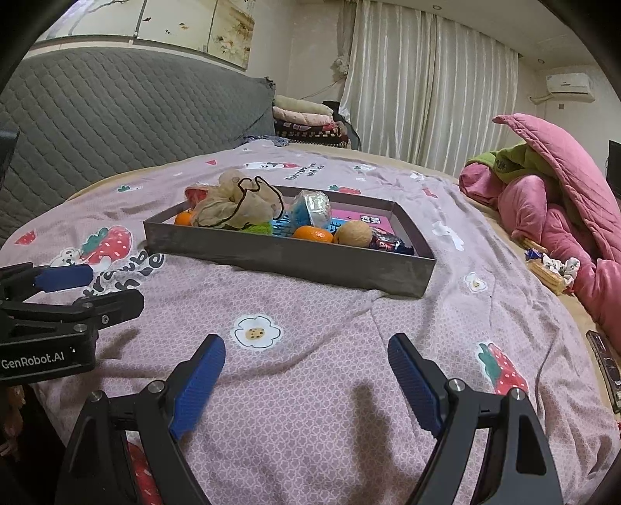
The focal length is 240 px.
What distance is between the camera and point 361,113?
224.2 cm

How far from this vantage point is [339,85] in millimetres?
2160

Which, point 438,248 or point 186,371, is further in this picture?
point 438,248

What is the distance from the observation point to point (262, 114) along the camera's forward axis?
4.925ft

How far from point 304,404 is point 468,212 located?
57.7 cm

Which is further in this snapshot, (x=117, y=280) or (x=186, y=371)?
(x=117, y=280)

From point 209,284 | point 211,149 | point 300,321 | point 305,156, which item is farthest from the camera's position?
point 211,149

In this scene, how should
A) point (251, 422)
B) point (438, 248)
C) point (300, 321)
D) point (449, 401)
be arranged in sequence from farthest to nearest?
point (438, 248) → point (300, 321) → point (251, 422) → point (449, 401)

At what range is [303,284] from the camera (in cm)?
20.2

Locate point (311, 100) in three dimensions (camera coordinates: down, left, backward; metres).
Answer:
(-2.046, -0.042, -2.304)

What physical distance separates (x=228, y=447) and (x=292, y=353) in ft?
0.238

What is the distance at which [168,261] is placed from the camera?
0.701 ft

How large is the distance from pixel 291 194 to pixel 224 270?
24.0 centimetres

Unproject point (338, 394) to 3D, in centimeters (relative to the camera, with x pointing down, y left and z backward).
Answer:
(6.9, -1.7, -12.1)

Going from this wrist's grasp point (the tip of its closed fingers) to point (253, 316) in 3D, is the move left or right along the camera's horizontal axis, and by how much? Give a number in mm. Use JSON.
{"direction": "left", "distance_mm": 42}

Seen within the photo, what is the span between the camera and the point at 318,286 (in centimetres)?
20.2

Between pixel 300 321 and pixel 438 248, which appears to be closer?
pixel 300 321

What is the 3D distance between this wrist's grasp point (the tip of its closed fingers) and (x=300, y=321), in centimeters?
4.3

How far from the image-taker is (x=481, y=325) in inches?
6.62

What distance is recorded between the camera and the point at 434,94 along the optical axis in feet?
6.130

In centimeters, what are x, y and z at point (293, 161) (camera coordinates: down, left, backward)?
(-39.0, 5.3, -77.4)

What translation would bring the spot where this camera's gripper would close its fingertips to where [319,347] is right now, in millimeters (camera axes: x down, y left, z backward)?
(13, -6, -22)

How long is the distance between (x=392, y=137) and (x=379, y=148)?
0.222m

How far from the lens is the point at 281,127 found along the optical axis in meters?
1.768

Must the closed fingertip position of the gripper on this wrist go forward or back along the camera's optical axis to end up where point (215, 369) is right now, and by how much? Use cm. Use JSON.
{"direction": "back", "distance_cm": 2.9}

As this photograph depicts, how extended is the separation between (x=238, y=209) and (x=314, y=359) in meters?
0.149

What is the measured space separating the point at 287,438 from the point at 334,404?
0.109 ft
